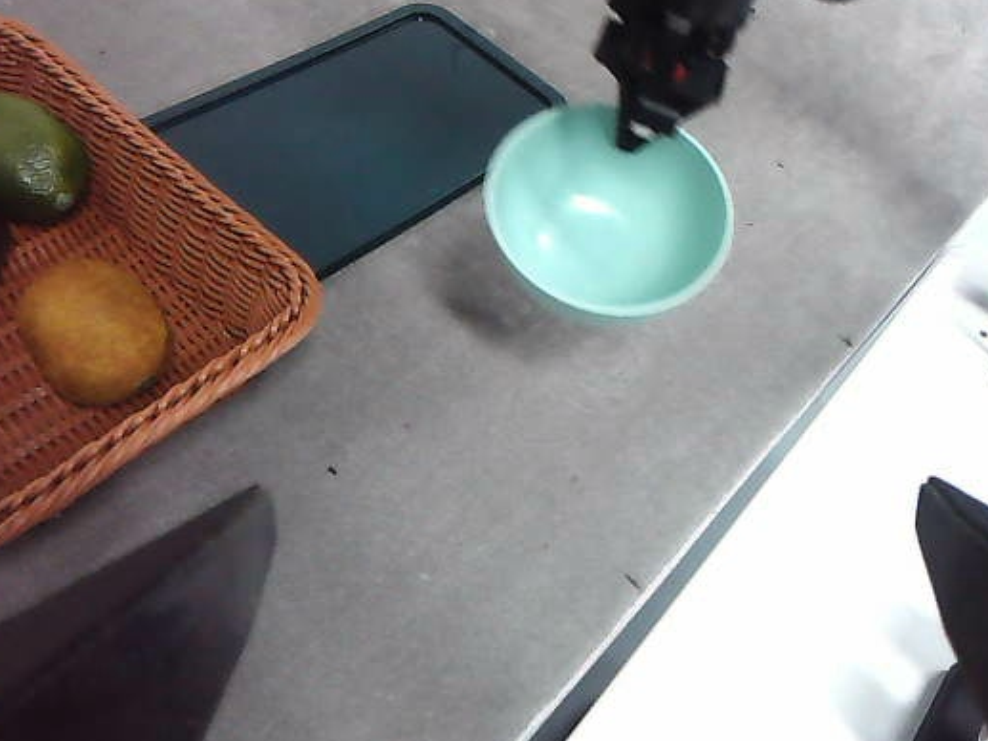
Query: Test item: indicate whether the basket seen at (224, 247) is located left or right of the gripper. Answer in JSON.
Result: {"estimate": "left"}
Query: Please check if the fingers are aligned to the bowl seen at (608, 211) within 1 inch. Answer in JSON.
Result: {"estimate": false}
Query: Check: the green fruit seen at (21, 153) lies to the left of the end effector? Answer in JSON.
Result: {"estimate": true}
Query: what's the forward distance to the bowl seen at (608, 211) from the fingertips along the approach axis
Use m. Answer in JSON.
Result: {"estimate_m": 0.381}
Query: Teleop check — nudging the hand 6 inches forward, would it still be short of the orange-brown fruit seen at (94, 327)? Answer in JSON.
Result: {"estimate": true}
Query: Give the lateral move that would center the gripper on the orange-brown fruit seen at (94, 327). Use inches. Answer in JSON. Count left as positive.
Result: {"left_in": 9.0}
